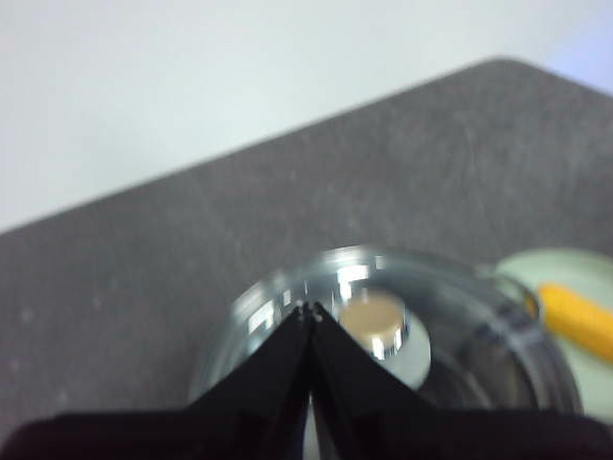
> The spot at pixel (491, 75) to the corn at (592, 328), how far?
0.656 m.
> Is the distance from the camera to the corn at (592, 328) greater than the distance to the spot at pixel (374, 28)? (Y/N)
N.
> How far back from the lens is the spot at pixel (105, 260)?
0.648 m.
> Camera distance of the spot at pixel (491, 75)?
0.967 m.
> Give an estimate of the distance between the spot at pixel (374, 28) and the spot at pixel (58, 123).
0.529 m.
